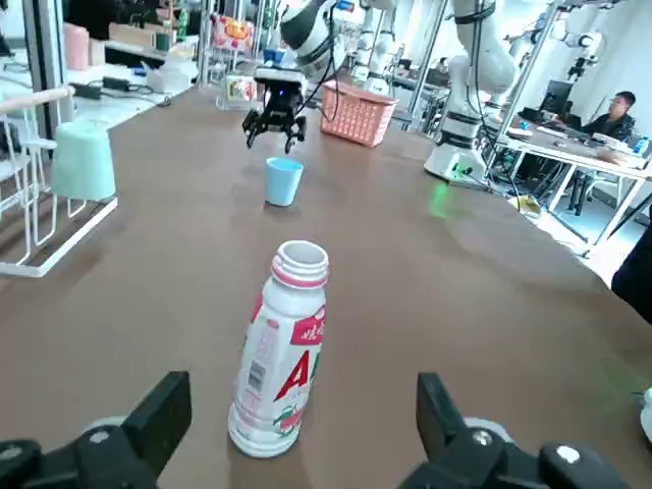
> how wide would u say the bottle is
Close to 5.9 cm.
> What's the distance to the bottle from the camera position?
Its depth is about 28.9 cm.
